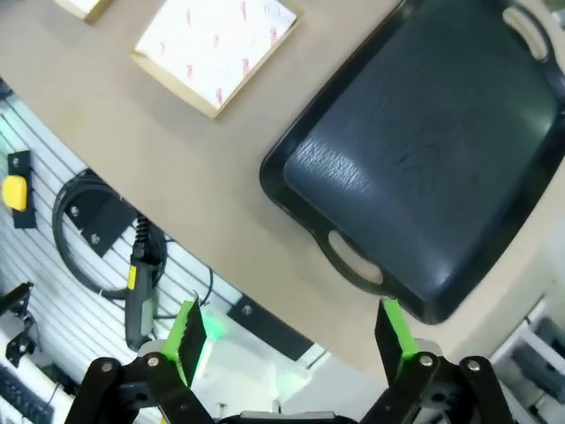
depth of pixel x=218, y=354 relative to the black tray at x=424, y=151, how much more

18.9cm.

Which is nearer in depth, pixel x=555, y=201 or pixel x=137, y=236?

Pixel x=555, y=201.

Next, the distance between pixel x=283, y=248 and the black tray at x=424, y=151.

18.9cm.

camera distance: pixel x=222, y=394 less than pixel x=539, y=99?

No.

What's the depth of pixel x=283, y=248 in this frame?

34.8cm.

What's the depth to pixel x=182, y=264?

50.5cm.

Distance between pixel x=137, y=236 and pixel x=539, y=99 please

62.7cm.

